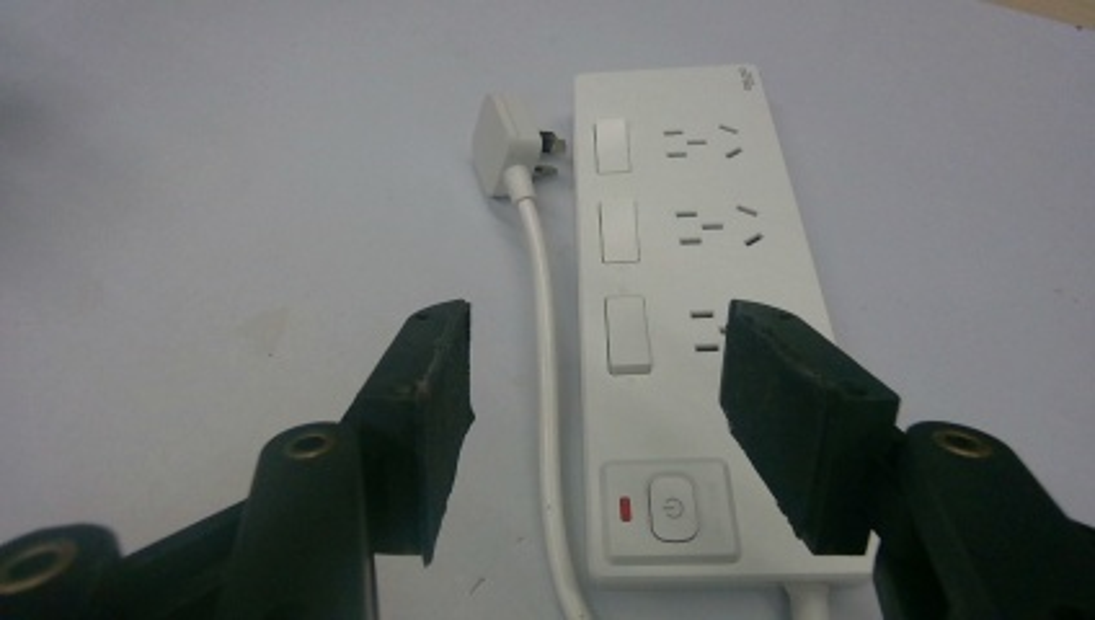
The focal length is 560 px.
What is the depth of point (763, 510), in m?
0.16
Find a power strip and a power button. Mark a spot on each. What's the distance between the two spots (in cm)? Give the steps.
Power strip: pixel (690, 223), depth ≈ 21.4 cm
Power button: pixel (675, 520), depth ≈ 16.1 cm
Difference in the image plane ≈ 9.5 cm
Depth difference = 21.4 - 16.1 = 5.3 cm
Straight-line distance = √(difference in the image plane² + depth difference²) = √(9.5² + 5.3²) = 10.9 cm
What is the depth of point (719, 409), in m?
0.18
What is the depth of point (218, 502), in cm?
19.9
